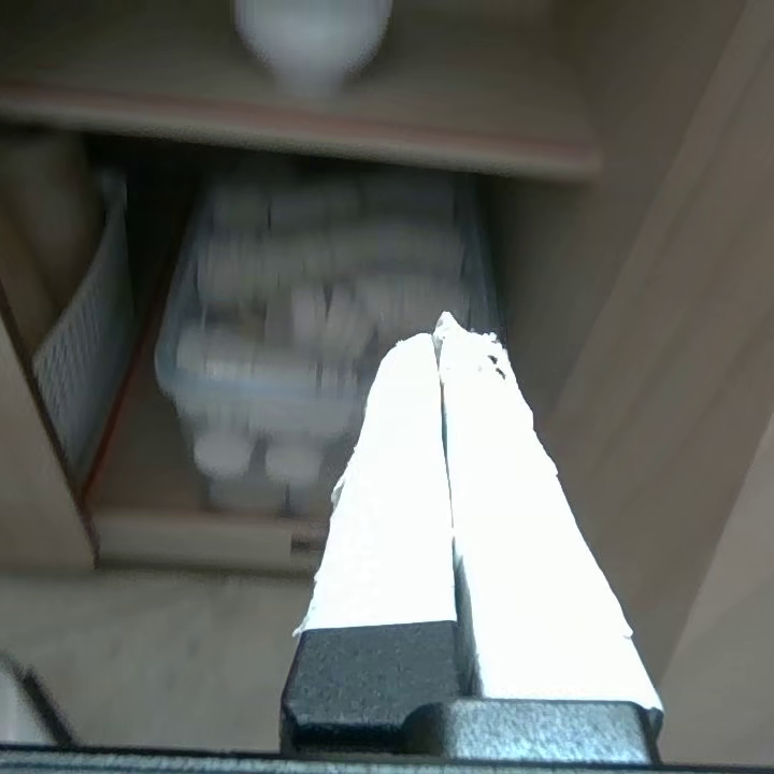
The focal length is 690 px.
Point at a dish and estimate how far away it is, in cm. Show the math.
Pixel: (313, 32)
Edges: (248, 49), (377, 49)
Size in the image = 377 - 248 = 129 px
True size: about 8.9 cm
Distance = focal length * true size / size in the image = 690 * 8.9 / 129 = 47.6 cm
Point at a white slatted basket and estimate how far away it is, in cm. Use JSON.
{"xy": [82, 344], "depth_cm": 68.4}
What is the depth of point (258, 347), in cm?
59.8
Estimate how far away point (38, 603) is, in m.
0.726
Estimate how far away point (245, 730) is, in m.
0.666
